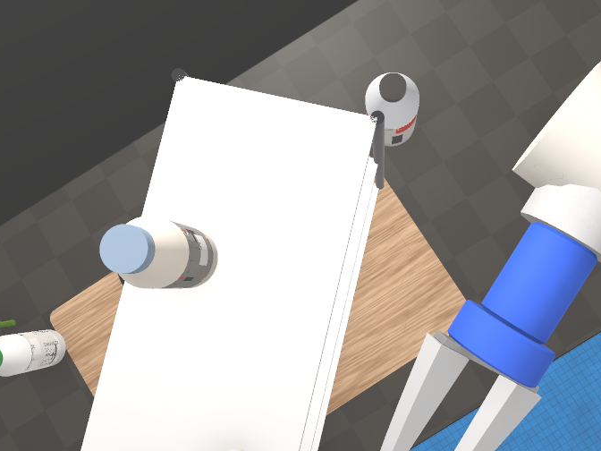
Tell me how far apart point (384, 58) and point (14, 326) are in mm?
625

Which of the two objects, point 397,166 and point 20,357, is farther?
point 397,166

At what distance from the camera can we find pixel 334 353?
86.1 centimetres

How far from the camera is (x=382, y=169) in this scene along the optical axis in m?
0.74

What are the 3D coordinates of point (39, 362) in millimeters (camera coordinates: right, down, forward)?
(-330, 174, 855)

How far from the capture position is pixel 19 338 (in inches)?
32.37

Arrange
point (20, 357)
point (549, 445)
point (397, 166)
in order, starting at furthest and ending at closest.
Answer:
point (549, 445) → point (397, 166) → point (20, 357)

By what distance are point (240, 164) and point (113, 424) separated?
0.23 m

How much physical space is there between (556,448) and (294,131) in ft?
4.70

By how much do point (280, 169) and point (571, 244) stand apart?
230 millimetres

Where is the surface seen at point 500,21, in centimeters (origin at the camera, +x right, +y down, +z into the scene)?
(27.1, -27.6, 88.3)

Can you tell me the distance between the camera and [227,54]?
1.21 metres

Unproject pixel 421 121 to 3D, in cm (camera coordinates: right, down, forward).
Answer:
(16.3, -14.1, 88.4)

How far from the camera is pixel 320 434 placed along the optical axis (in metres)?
0.85

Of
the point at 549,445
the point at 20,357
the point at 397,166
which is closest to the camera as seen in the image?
the point at 20,357

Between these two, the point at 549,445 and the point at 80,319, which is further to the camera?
the point at 549,445

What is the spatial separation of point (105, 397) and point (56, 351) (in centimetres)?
39.6

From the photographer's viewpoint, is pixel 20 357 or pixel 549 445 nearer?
pixel 20 357

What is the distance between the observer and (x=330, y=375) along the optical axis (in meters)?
0.86

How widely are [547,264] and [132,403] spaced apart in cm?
33.8

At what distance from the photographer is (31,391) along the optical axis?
91.7 centimetres

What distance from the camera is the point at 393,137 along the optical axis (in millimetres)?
832

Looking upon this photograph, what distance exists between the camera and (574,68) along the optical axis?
0.86 m
